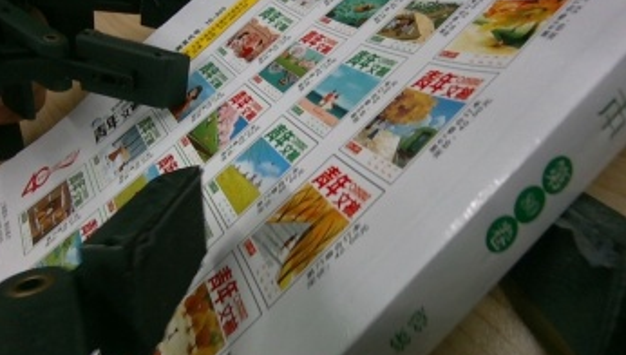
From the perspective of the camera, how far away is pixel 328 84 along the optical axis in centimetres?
12.9

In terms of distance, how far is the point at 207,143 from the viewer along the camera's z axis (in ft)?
0.461

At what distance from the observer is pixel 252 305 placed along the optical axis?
0.306ft

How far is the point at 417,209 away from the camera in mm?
83

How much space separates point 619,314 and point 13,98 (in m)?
0.209

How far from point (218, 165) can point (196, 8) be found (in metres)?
0.104

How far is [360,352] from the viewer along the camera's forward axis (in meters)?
0.076

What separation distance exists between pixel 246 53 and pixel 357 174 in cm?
8.9

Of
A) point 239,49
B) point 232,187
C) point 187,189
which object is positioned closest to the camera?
point 187,189

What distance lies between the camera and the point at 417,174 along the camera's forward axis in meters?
0.088

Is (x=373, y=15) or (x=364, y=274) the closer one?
(x=364, y=274)

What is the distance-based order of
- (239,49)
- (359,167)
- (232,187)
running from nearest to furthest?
1. (359,167)
2. (232,187)
3. (239,49)

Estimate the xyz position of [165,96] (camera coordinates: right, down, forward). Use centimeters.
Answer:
(-5.8, -3.2, 15.3)

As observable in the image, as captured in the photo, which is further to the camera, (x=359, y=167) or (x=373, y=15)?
(x=373, y=15)

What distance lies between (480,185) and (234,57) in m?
0.121

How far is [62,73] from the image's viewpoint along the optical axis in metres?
0.141

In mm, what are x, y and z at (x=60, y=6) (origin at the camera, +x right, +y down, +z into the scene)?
(-122, -83, 186)

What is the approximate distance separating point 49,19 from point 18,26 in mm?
63

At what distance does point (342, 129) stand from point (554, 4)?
0.223 ft

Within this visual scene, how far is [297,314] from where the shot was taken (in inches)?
3.32

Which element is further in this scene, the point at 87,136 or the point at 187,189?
the point at 87,136

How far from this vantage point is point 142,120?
0.165 m

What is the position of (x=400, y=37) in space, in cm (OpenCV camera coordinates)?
(2.9, -4.6, 12.7)
